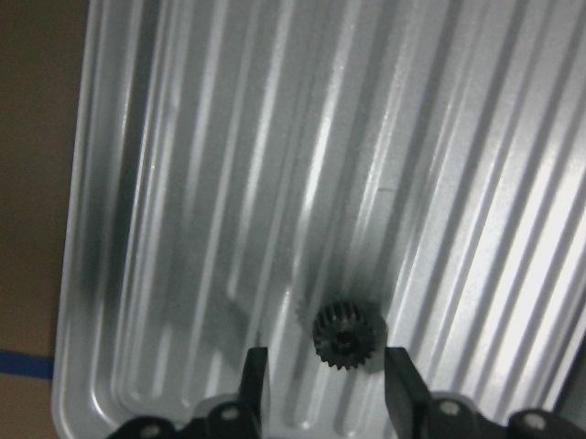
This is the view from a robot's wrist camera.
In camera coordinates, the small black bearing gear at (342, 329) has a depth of 14.6 cm.
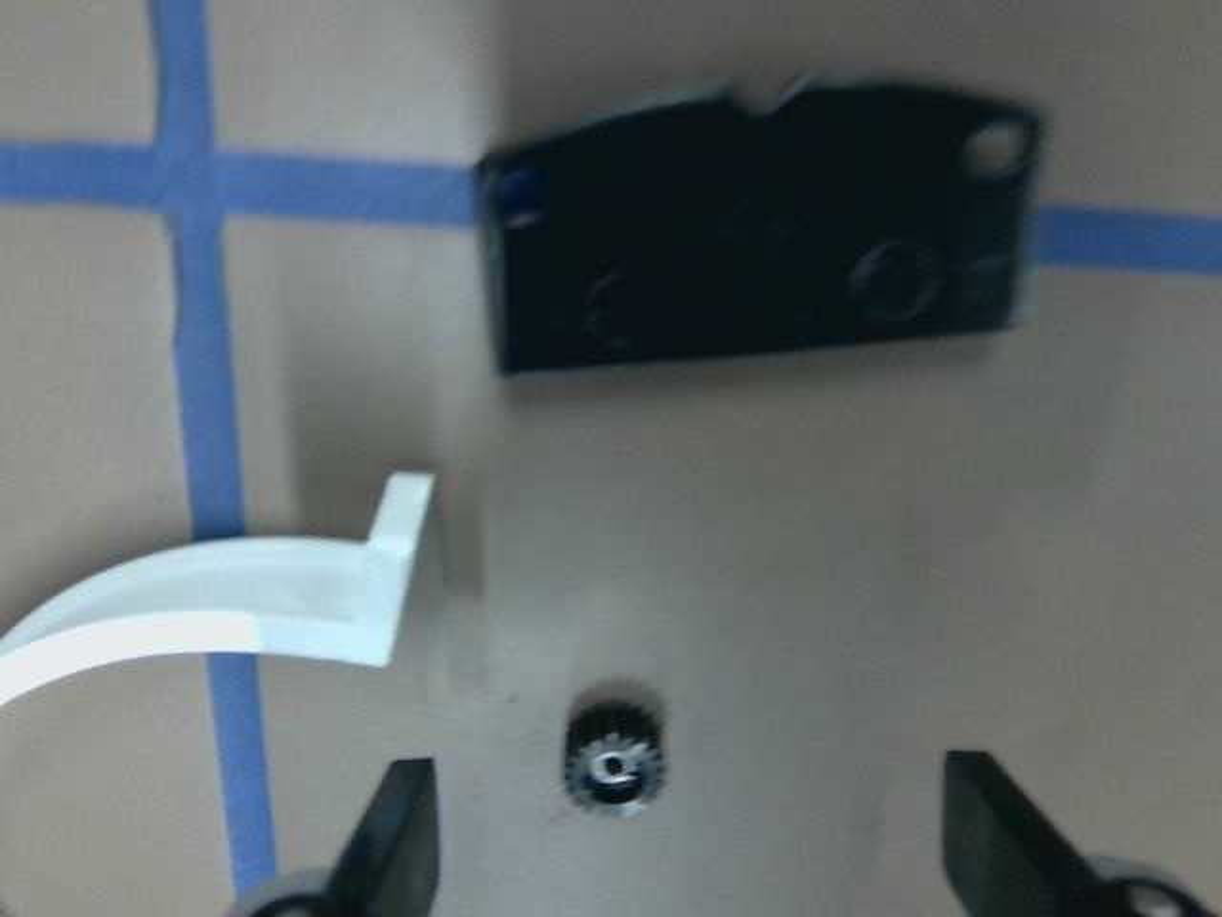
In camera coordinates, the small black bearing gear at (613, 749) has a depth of 18.2 cm.
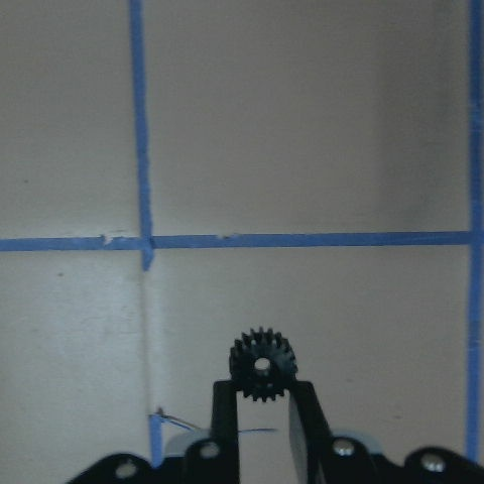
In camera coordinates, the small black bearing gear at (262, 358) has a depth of 15.3 cm.
